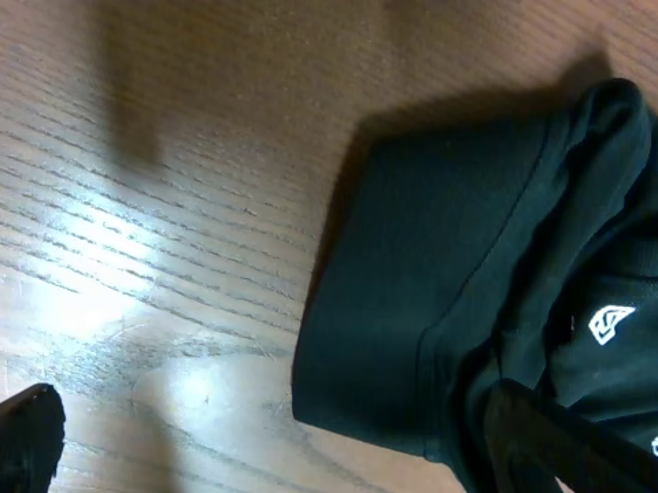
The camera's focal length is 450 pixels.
### If the gripper must avoid moving toward the small white tag at (610, 314), should it shift right or left in the camera image?
left

### Would the right arm have the shorter reach to the small white tag at (610, 314), if arms stood at the photo's left and right edges?
yes

